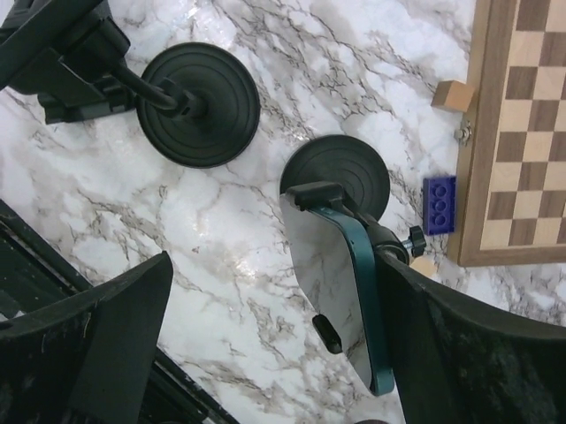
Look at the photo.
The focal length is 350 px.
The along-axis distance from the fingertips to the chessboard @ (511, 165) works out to seven inches.
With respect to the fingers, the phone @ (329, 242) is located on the right.
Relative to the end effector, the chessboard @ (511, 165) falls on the right.
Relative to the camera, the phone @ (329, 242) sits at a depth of six inches.
